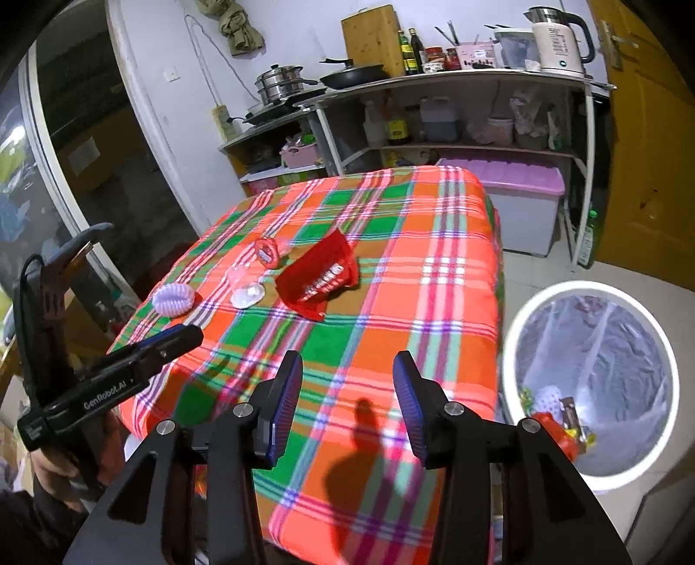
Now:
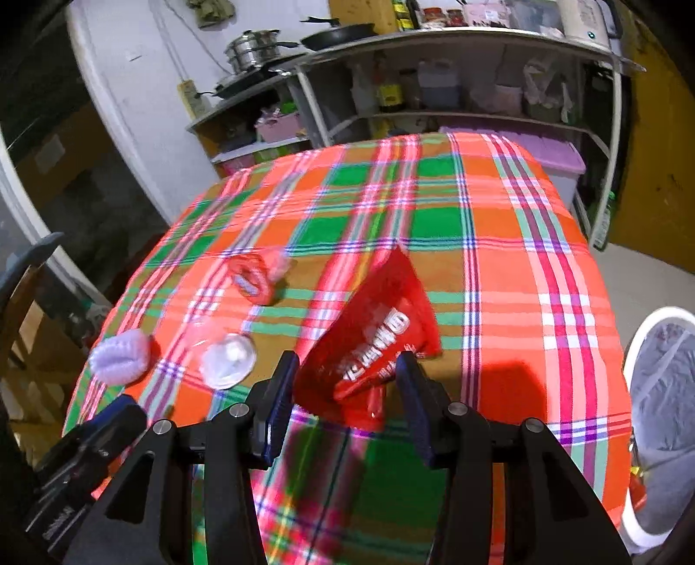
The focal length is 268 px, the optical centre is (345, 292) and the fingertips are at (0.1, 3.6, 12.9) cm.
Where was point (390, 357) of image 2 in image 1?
[329, 283]
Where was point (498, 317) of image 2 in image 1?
[395, 269]
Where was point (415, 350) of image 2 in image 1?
[343, 281]
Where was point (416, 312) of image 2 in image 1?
[348, 264]
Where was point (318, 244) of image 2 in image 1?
[310, 239]
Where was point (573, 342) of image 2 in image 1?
[442, 280]
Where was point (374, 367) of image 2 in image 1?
[321, 287]
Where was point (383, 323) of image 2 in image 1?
[329, 270]
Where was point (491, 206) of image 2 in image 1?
[421, 214]
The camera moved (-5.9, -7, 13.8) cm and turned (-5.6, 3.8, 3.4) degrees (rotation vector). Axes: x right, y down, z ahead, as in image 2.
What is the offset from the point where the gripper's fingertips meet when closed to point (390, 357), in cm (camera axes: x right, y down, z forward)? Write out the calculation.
Same point in image 1: (329, 283)
Lens distortion: small
With the camera's turn undone = (329, 283) rotated by (5.6, -3.8, -3.4) degrees = (310, 258)
Shift in y = 258 - 357 = -99 px
Pixels from centre = 258 - 292 = -34 px
Depth = (focal length * move down - pixels from centre * move ahead) / shift = (268 * (-7) - (-34) * 13.8) / (-99) = (-1876 - (-469.2)) / (-99) = -1406.8 / (-99) = 14.2 cm
Right of the camera ≈ 2.4 cm
Down from the camera ≈ 3.6 cm
Offset = (right, down, depth) - fingertips = (2.4, 3.6, 14.2) - (0.1, 3.6, 12.9) = (2.3, 0.0, 1.3) cm
Is that point where the fingertips would close? maybe
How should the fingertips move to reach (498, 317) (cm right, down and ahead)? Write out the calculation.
Same point in image 1: (395, 269)
Lens distortion: too large to triangulate
Depth by eye ≈ 14.3 cm
Right of the camera ≈ 9.2 cm
Down from the camera ≈ 1.6 cm
Offset = (right, down, depth) - fingertips = (9.2, 1.6, 14.3) - (0.1, 3.6, 12.9) = (9.1, -2.0, 1.4) cm
Is that point where the fingertips would close? no
